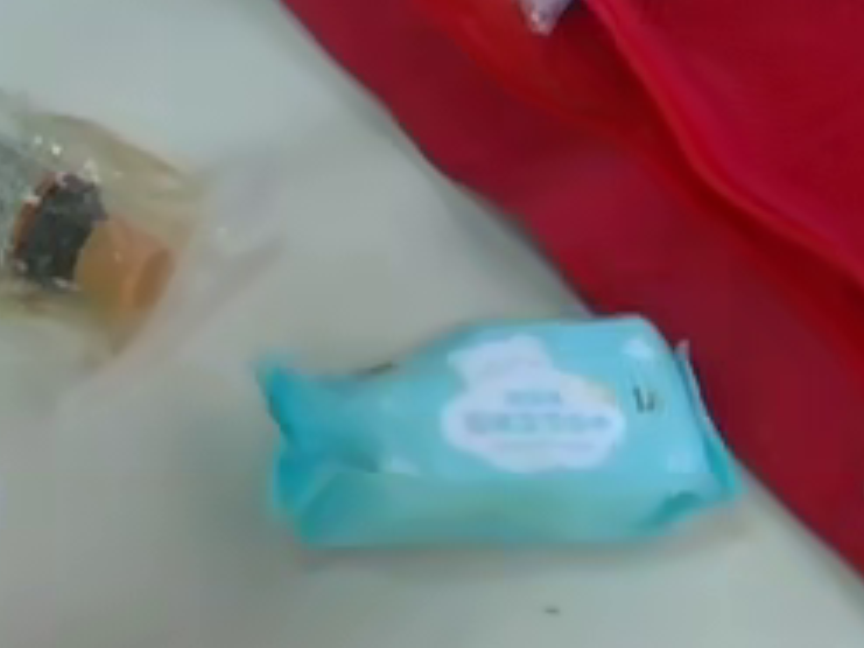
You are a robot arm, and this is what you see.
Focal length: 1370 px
At full length, the teal packet measures close to 9 centimetres.
The estimated width of the teal packet is 5 centimetres.
The teal packet appears at a camera distance of 28 centimetres.
